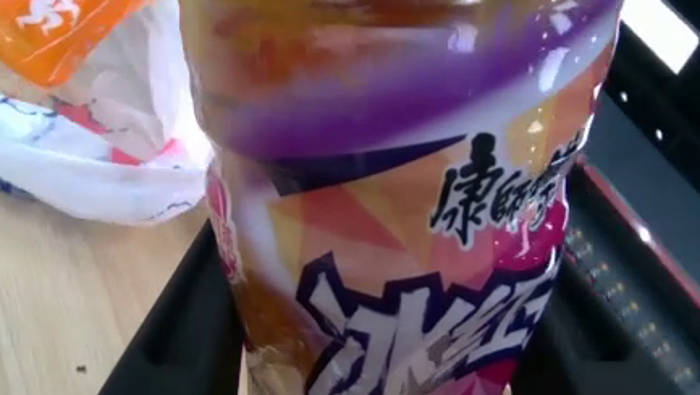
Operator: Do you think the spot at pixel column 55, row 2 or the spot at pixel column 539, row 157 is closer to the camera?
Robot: spot at pixel column 539, row 157
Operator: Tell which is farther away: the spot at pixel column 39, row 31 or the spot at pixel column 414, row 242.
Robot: spot at pixel column 39, row 31
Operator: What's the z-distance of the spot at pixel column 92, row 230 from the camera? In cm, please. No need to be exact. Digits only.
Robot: 34
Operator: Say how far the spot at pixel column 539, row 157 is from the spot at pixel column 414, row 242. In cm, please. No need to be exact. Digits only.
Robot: 2
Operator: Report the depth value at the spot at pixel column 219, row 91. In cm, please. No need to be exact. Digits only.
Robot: 7
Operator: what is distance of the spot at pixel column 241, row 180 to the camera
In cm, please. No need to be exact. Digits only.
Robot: 7
